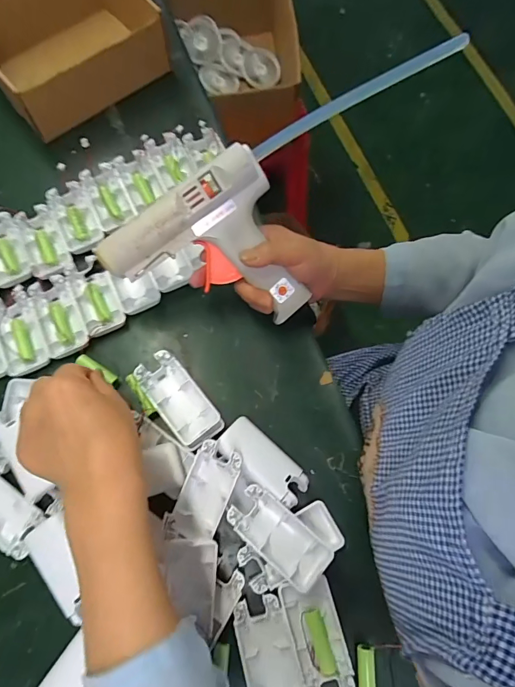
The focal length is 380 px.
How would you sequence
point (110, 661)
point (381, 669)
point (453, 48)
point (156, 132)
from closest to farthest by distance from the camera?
point (110, 661), point (381, 669), point (453, 48), point (156, 132)

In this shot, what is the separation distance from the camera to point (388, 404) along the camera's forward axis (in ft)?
1.12

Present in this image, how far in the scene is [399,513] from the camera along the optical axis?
274 millimetres

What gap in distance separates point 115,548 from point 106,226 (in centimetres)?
36.9

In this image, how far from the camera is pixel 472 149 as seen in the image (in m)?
1.51

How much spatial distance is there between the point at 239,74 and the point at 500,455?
3.207 ft

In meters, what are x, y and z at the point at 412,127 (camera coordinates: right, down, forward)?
(0.530, -0.741, 1.406)

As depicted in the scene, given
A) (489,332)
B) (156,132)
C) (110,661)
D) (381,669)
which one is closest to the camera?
(110,661)

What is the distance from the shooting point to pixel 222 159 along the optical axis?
34.9 centimetres

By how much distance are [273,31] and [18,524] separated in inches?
41.94

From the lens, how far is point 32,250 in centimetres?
44.6

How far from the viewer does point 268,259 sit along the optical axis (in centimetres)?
36.6

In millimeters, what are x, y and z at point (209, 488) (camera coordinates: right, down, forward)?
(-46, 139, 357)

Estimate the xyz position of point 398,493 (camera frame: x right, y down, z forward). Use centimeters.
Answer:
(10.2, 11.0, 28.1)

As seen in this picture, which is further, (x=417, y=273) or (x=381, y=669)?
(x=417, y=273)

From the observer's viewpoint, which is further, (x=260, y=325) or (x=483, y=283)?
(x=260, y=325)

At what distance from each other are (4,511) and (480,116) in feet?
5.92

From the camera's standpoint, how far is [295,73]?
88.5cm

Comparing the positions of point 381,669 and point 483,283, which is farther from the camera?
point 381,669

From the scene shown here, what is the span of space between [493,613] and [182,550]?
232 mm

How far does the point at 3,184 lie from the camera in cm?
49.5

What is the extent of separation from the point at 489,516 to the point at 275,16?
1.04 metres

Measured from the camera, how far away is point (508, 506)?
0.626 ft
